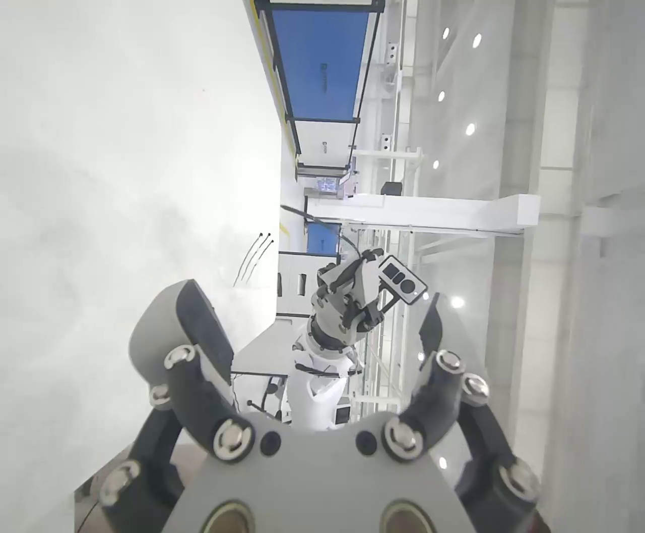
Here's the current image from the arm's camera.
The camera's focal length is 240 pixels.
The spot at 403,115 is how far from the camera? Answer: 4.426 m.
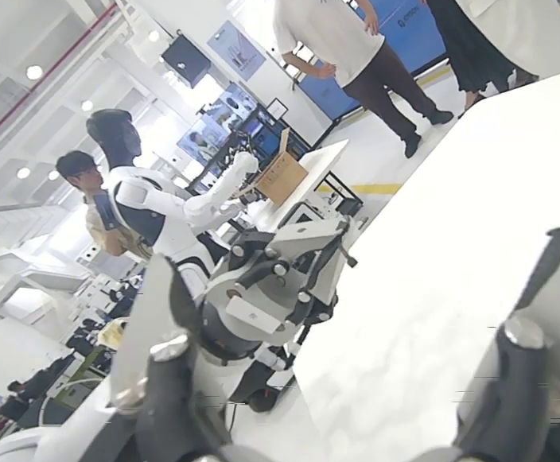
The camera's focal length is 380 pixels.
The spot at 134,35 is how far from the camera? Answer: 5.197 m.
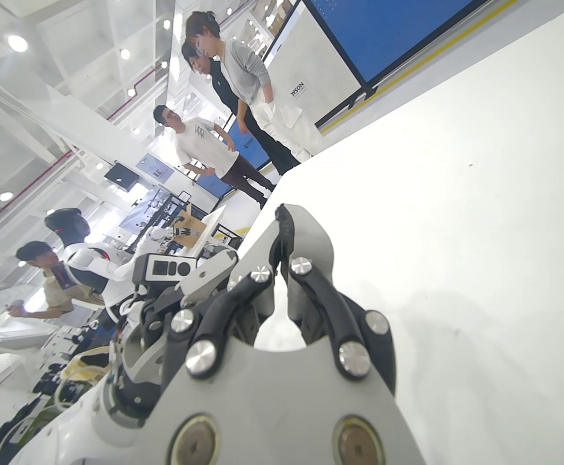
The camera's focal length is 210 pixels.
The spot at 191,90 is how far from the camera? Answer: 4.686 m.
